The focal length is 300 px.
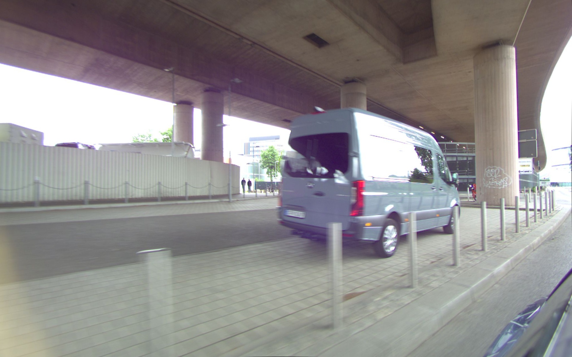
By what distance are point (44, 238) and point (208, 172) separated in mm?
15834

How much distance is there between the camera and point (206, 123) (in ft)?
81.3

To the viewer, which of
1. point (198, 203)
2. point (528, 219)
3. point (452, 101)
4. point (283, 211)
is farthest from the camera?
point (452, 101)

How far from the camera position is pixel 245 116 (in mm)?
34590

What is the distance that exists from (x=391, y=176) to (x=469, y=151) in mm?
35957

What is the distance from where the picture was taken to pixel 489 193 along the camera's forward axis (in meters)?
16.4

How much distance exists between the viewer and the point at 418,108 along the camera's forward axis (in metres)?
31.4

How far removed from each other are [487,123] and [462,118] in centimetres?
2207

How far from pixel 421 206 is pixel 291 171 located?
2.86 metres

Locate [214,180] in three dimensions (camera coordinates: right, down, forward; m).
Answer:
(-5.18, 0.42, 22.55)

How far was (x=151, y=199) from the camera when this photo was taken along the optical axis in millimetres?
15899

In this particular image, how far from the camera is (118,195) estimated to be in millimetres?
16279

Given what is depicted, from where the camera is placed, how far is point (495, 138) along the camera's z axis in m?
16.2

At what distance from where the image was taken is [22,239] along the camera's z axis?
19.8 ft

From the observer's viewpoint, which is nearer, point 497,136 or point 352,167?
point 352,167

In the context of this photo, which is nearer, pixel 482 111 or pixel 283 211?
pixel 283 211

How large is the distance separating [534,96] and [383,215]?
4275 centimetres

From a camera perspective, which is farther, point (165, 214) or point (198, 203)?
point (198, 203)

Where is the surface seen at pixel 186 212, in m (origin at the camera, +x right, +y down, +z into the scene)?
(-3.50, 1.32, 10.80)

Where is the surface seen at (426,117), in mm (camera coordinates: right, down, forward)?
(17301, -6663, 35503)

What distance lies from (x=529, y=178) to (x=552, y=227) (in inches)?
2973

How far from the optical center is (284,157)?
597 cm

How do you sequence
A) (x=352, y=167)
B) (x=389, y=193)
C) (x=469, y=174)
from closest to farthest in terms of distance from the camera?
(x=352, y=167) < (x=389, y=193) < (x=469, y=174)
